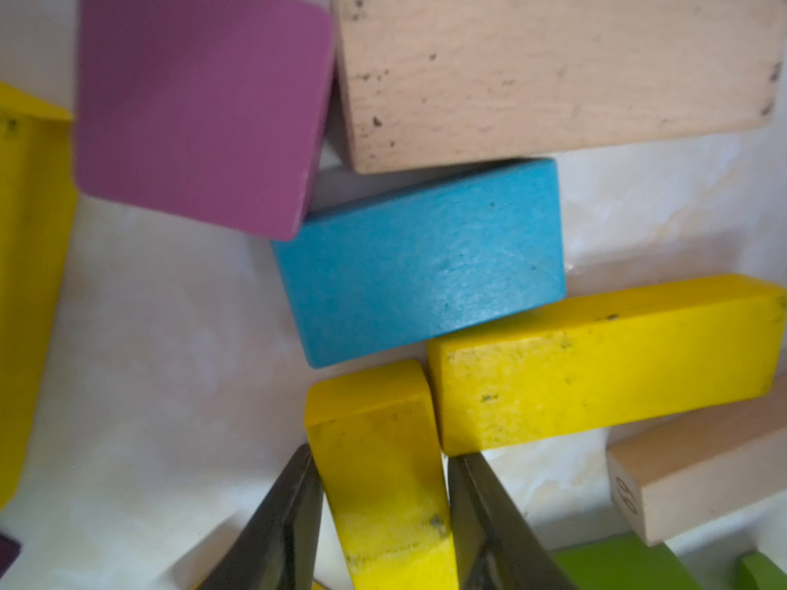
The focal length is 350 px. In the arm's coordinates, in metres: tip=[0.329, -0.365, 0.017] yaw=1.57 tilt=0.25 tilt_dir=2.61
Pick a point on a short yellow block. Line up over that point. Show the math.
Short yellow block: at (377, 442)
Going straight down, the gripper lands at: (383, 463)
Gap right in the image ≈ -0.003 m
Gap up in the image ≈ 0.017 m
Image right, in the arm's axes = (cos(yaw), sin(yaw)) = (cos(1.57), sin(1.57)) = (0.001, 1.000)
Image up, in the arm's axes = (-sin(yaw), cos(yaw)) = (-1.000, 0.001)
Move = gap right × image right + gap up × image up = -0.003 × (0.001, 1.000) + 0.017 × (-1.000, 0.001) = (-0.017, -0.003) m
Goal = tip + move = (0.329, -0.365) + (-0.017, -0.003) = (0.312, -0.368) m
Length of the move = √((-0.017)² + (-0.003)²) = 0.017 m
Lined up before the move (within 0.02 m)? 0.017 < 0.02, so yes
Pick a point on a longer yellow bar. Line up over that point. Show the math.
Longer yellow bar: at (606, 357)
Going straight down, the gripper lands at: (383, 463)
Gap right in the image ≈ 0.054 m
Gap up in the image ≈ 0.031 m
Image right, in the arm's axes = (cos(yaw), sin(yaw)) = (cos(1.57), sin(1.57)) = (0.001, 1.000)
Image up, in the arm's axes = (-sin(yaw), cos(yaw)) = (-1.000, 0.001)
Move = gap right × image right + gap up × image up = 0.054 × (0.001, 1.000) + 0.031 × (-1.000, 0.001) = (-0.031, 0.054) m
Goal = tip + move = (0.329, -0.365) + (-0.031, 0.054) = (0.298, -0.311) m
Length of the move = √((-0.031)² + 0.054²) = 0.062 m
Lined up before the move (within 0.02 m)? 0.062 ≥ 0.02, so no
